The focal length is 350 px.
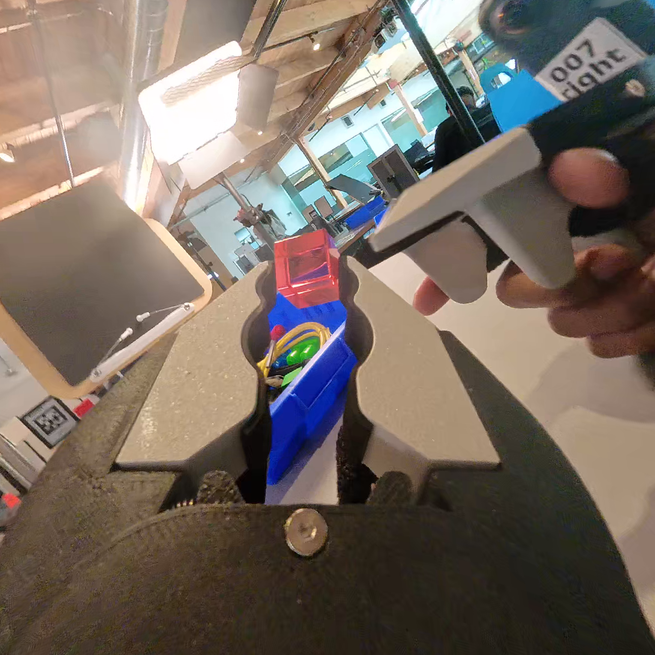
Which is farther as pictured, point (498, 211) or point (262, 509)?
point (498, 211)

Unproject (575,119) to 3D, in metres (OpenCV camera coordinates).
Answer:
(0.083, -0.071, 0.117)

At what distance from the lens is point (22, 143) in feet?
10.93

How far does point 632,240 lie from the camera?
0.16 metres

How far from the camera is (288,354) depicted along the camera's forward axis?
45.8 centimetres

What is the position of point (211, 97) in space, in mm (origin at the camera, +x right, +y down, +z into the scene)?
(-234, -463, 643)

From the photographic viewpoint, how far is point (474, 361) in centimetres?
8.8

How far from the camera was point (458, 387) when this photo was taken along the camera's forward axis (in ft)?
0.27

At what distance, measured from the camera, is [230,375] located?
0.08 meters

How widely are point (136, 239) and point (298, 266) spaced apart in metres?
0.68

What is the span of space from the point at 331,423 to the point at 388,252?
0.636 ft

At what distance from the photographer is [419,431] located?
2.82 inches

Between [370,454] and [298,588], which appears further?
[370,454]

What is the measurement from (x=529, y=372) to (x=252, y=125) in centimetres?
84.2

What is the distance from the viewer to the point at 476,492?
0.06 metres

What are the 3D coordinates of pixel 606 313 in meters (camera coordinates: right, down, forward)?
(0.125, -0.007, 0.164)

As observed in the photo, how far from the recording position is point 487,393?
80 mm

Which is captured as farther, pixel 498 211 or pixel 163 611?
pixel 498 211

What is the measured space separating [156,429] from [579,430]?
0.639 feet

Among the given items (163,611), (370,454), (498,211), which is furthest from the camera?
(498,211)

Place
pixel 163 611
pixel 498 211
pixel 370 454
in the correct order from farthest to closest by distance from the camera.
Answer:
1. pixel 498 211
2. pixel 370 454
3. pixel 163 611

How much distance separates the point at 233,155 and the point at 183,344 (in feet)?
2.90

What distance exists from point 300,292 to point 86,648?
4.42 inches
